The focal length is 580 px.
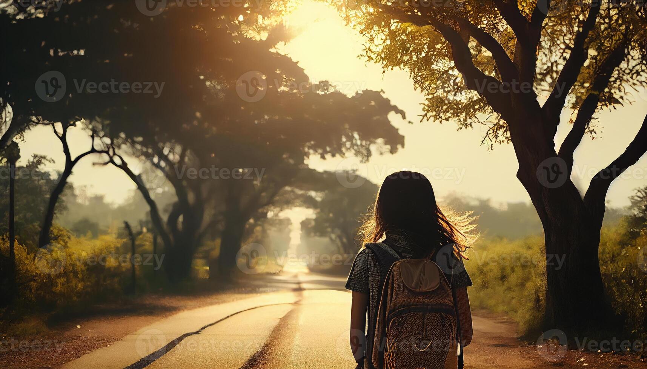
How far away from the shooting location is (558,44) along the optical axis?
12.3 meters

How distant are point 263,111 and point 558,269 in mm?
17450

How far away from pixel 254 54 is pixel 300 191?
91.4 ft

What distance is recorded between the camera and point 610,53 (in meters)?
11.3

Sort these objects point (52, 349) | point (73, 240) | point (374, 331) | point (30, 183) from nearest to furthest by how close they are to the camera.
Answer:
point (374, 331) < point (52, 349) < point (73, 240) < point (30, 183)

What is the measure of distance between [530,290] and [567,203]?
420cm

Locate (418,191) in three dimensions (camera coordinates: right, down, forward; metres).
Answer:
(0.52, 0.04, 3.17)

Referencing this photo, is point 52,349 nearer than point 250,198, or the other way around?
point 52,349

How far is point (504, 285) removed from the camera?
17219mm

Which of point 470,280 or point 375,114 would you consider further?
point 375,114

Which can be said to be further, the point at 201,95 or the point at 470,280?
the point at 201,95

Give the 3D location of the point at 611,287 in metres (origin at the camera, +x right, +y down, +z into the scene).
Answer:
(5.78, 2.08, 11.61)

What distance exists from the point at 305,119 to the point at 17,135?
12.2m

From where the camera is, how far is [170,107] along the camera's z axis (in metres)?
21.1

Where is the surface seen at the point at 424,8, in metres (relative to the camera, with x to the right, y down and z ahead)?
(1.87, -3.25, 10.65)

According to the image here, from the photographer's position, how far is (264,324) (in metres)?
14.2

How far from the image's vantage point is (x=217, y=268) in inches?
1615

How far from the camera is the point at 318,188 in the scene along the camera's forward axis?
4031 cm

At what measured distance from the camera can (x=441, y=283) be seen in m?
3.01

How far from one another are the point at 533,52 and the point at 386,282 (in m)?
8.92

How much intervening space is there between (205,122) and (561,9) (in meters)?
16.9

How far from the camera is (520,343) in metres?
11.2

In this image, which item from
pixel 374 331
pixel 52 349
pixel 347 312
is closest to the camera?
pixel 374 331
